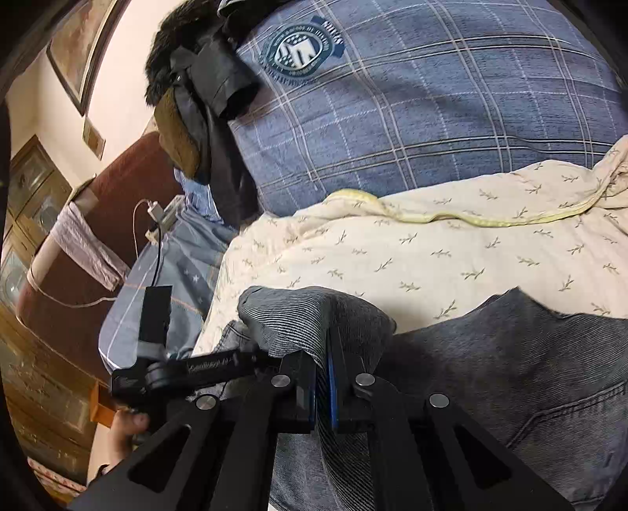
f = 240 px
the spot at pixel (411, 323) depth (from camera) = 229 mm
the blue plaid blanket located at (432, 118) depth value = 261 mm
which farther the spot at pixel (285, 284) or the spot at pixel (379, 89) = the spot at pixel (285, 284)
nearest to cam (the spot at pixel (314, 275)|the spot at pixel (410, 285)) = the spot at pixel (410, 285)
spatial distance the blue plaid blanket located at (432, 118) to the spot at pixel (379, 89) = 86 mm
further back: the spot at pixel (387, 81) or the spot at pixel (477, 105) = the spot at pixel (387, 81)
